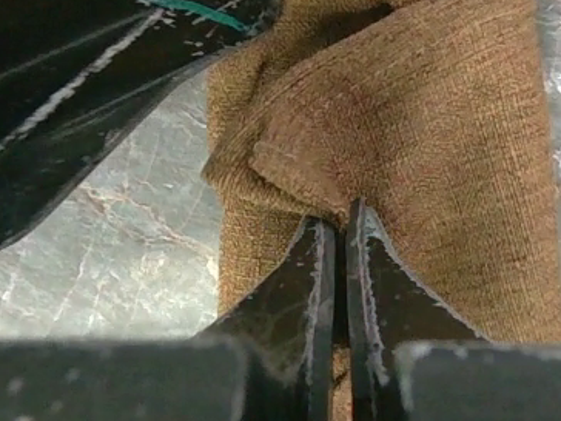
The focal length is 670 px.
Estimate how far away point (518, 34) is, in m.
0.15
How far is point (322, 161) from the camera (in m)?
0.14
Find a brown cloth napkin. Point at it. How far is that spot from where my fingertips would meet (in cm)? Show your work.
Where the fingertips would meet: at (344, 221), depth: about 15.0 cm
Brown cloth napkin: at (379, 101), depth: about 14.9 cm
Forward = object depth - fingertip depth = 14.9 - 15.0 = -0.1 cm
Right of the fingertips: about 0.8 cm
Down from the fingertips: about -2.7 cm
Total distance = sqrt(forward^2 + right^2 + down^2) = sqrt((-0.1)^2 + 0.8^2 + (-2.7)^2) = 2.8 cm
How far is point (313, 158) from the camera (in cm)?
14.4
